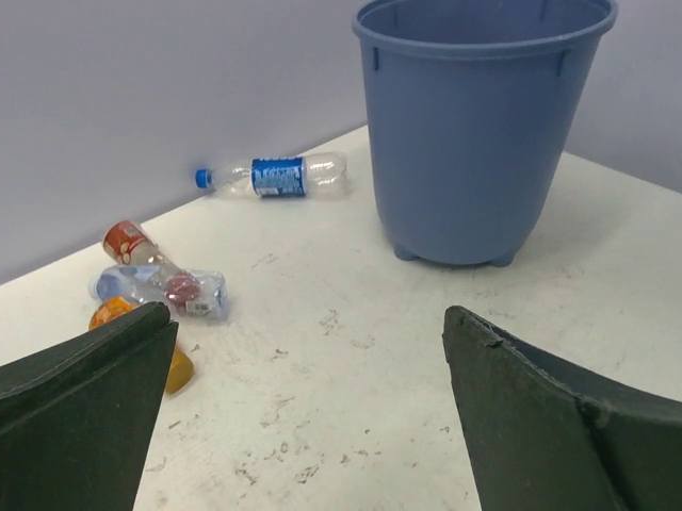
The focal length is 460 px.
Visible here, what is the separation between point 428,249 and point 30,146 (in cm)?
50.9

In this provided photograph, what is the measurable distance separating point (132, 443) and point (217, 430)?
1.109ft

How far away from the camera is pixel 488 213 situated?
50.7 centimetres

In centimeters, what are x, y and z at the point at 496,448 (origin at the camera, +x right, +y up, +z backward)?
(3.5, -4.3, -10.3)

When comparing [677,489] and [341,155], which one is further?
[341,155]

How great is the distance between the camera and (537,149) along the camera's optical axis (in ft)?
1.504

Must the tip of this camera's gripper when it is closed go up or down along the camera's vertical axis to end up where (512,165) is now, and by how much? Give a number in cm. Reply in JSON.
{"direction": "up", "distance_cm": 10.8}

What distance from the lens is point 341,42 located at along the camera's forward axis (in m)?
0.775

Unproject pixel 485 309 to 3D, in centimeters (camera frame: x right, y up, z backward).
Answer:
(16.1, -6.0, -52.1)

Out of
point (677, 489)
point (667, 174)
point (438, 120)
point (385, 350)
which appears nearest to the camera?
point (677, 489)

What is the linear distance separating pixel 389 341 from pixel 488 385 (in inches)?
15.48

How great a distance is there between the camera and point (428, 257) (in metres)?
0.560

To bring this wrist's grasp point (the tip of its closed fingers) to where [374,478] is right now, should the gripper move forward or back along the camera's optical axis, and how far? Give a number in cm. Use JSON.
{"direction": "forward", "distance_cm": 23.7}

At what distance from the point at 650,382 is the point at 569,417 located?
457mm

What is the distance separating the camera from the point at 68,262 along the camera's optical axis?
0.631m

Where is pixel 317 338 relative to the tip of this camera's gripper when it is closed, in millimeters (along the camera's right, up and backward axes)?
(-15, -72, -356)

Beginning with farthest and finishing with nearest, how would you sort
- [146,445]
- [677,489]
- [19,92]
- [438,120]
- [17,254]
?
[17,254] > [19,92] > [438,120] > [146,445] > [677,489]

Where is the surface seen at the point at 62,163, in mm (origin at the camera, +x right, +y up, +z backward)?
(-367, 122, -590)

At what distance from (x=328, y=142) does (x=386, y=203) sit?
35.7cm

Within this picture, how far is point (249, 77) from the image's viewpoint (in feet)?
2.305

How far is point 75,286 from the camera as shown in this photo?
1.942 ft

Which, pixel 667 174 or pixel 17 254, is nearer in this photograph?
pixel 17 254

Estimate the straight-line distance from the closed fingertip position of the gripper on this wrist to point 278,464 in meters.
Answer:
0.303

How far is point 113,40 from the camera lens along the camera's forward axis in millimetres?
562

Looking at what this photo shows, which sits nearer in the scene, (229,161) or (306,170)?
(306,170)

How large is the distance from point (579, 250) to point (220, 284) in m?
0.441

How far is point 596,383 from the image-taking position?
0.280 feet
